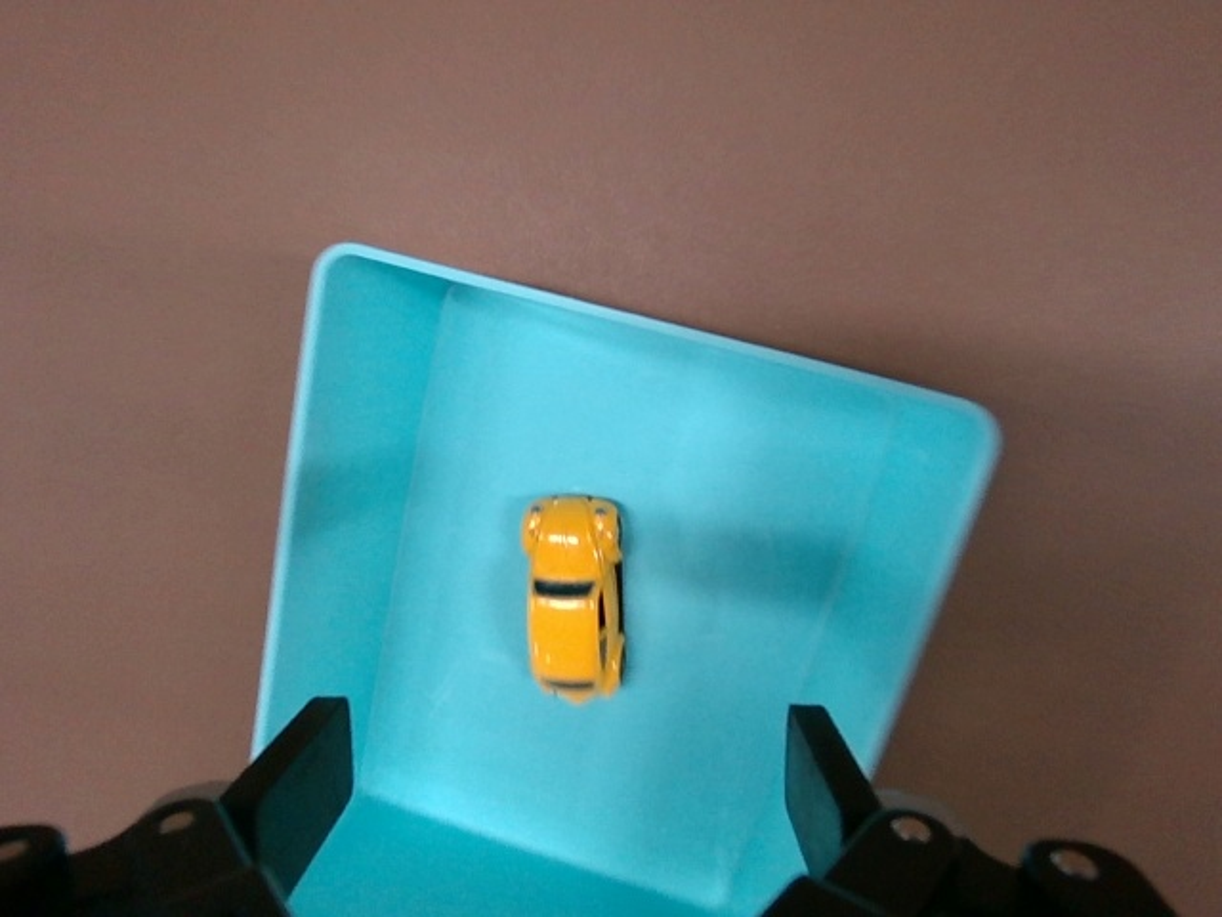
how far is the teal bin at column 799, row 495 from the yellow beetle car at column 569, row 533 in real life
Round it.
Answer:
Somewhere around 11 cm.
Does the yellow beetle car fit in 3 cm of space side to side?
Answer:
No
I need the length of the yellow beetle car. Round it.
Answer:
Around 10 cm long.
